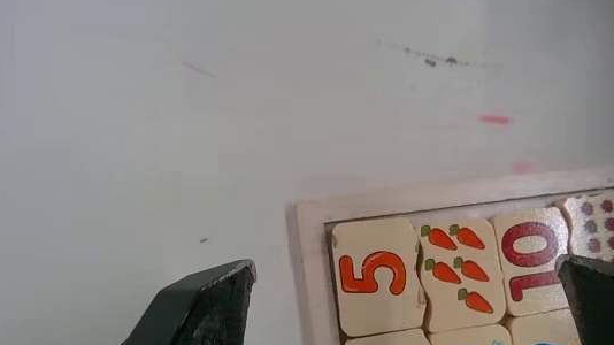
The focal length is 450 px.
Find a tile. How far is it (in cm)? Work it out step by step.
Pixel: (382, 298)
Endpoints: (372, 221), (385, 331)
Span in the image = sqrt((385 - 372)**2 + (331 - 221)**2) = 111 px
Physical span ~ 3.6 cm
Depth = focal length * physical span / span in the image = 450 * 3.6 / 111 = 14.6 cm
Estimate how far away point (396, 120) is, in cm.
15.9
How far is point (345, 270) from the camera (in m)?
0.146
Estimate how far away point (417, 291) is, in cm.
14.8
